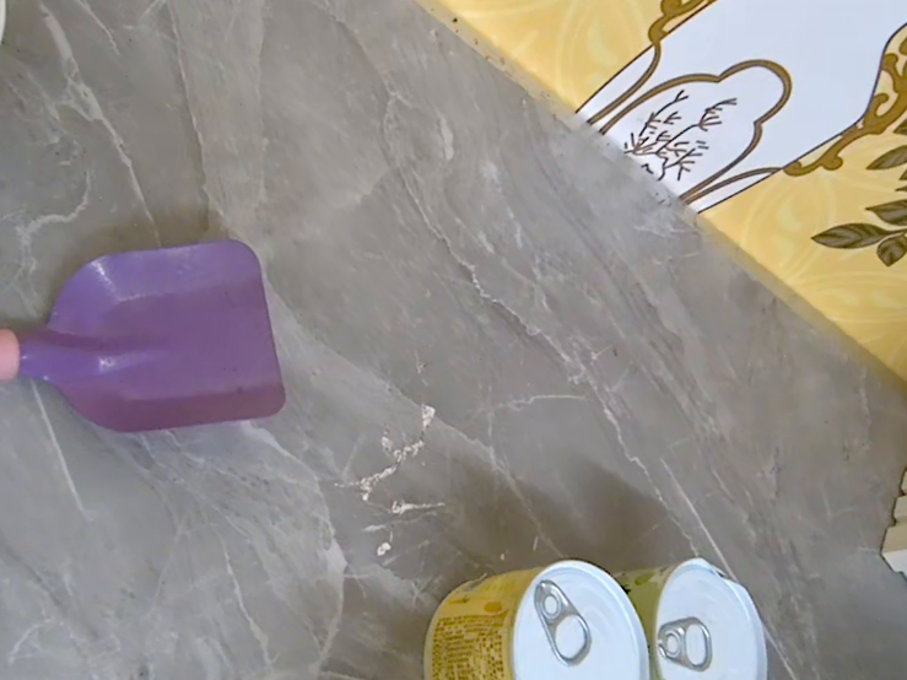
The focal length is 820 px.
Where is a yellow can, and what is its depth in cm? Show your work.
Location: (538, 642)
Edges: (424, 662), (648, 662)
Size in pixels = 648 - 424 = 224 px
Actual size ≈ 9.5 cm
Distance from the camera = focal length * actual size / size in pixels = 820 * 9.5 / 224 = 34.8 cm
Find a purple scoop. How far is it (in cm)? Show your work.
Location: (152, 346)
Edges: (20, 356), (270, 325)
Size in pixels = sqrt((270 - 20)^2 + (356 - 325)^2) = 252 px
Actual size ≈ 9.7 cm
Distance from the camera = focal length * actual size / size in pixels = 820 * 9.7 / 252 = 31.6 cm
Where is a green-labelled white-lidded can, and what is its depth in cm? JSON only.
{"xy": [710, 658], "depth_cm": 37.4}
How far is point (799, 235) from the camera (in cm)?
58.3
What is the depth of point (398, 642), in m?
0.36
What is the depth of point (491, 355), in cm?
43.3
